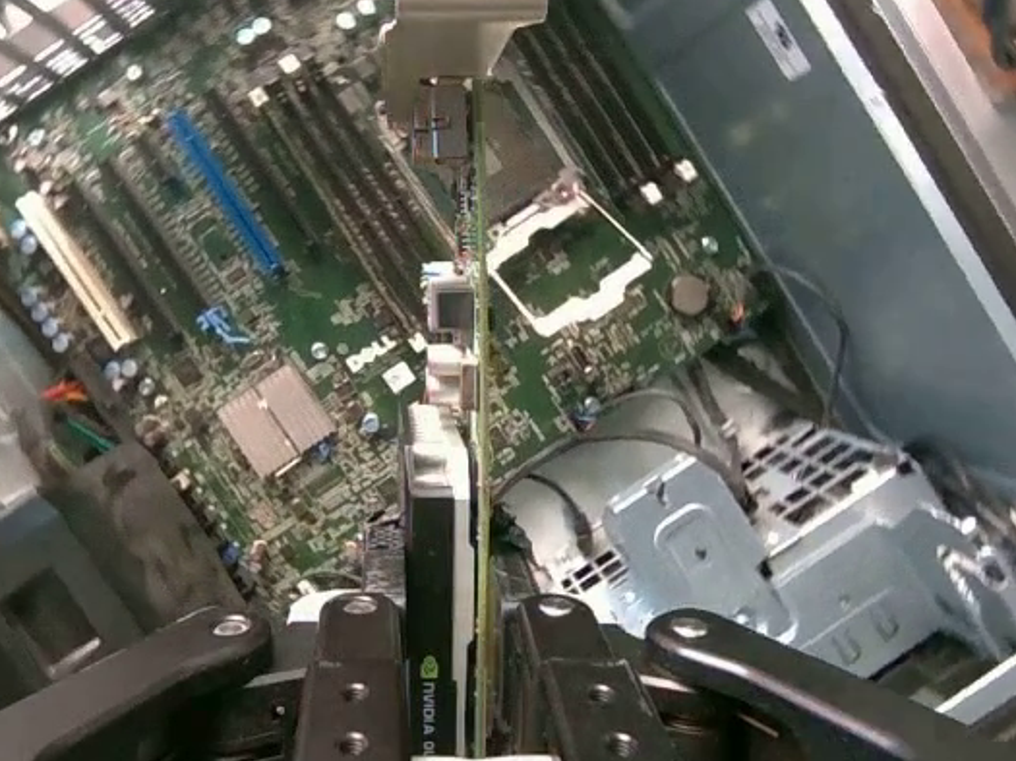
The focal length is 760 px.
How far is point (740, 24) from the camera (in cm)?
28.8
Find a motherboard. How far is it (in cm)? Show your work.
Location: (221, 229)
Edges: (104, 379), (617, 42)
Size in the image = sqrt((617 - 104)^2 + (379 - 42)^2) = 614 px
Physical size ≈ 30.5 cm
Depth = focal length * physical size / size in the image = 760 * 30.5 / 614 = 37.8 cm
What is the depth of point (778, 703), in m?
0.085
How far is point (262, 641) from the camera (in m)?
0.096
